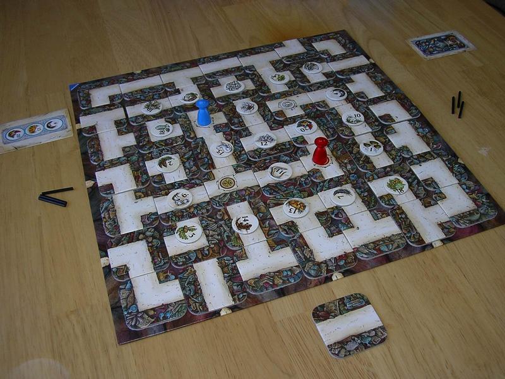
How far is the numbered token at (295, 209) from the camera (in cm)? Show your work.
Opposite edges: (282, 207), (308, 207)
Actual span ≈ 2.5 cm
Span in pixels = 308 - 282 = 26 px
Focal length ≈ 550 px
Depth = focal length × actual span / span in pixels = 550 × 2.5 / 26 = 52.9 cm
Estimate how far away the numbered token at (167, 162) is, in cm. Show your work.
Opposite edges: (156, 163), (180, 163)
Actual span ≈ 2.4 cm
Span in pixels = 180 - 156 = 24 px
Depth = focal length × actual span / span in pixels = 550 × 2.4 / 24 = 55.0 cm
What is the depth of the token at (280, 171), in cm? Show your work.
Opposite edges: (268, 171), (292, 171)
Actual span ≈ 2.4 cm
Span in pixels = 292 - 268 = 24 px
Depth = focal length × actual span / span in pixels = 550 × 2.4 / 24 = 55.0 cm
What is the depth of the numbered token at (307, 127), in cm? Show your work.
Opposite edges: (295, 127), (317, 127)
Actual span ≈ 2.4 cm
Span in pixels = 317 - 295 = 22 px
Depth = focal length × actual span / span in pixels = 550 × 2.4 / 22 = 60.0 cm
